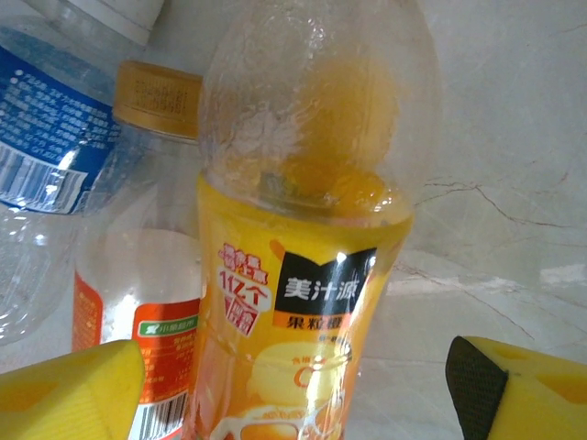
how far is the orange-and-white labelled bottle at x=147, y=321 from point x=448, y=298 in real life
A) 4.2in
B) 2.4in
A

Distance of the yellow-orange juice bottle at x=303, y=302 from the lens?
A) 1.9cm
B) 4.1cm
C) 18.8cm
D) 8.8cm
D

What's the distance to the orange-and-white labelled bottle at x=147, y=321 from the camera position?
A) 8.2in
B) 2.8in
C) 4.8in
C

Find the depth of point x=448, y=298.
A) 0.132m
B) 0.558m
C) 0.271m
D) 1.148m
A

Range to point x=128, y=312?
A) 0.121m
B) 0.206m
A

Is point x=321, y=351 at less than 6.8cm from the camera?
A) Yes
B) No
B

